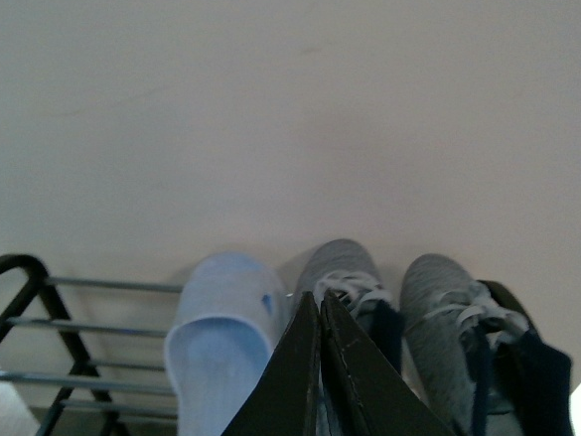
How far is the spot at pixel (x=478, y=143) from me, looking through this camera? Around 356 millimeters.
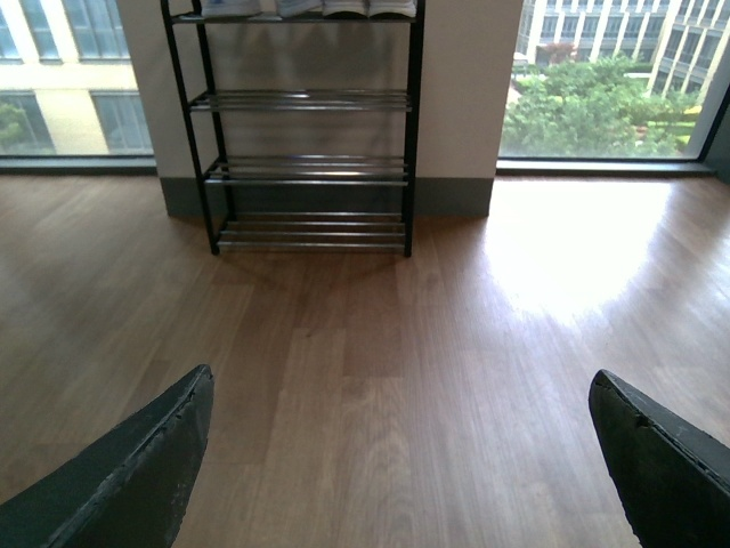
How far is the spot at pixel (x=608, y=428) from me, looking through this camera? Around 91 millimeters.
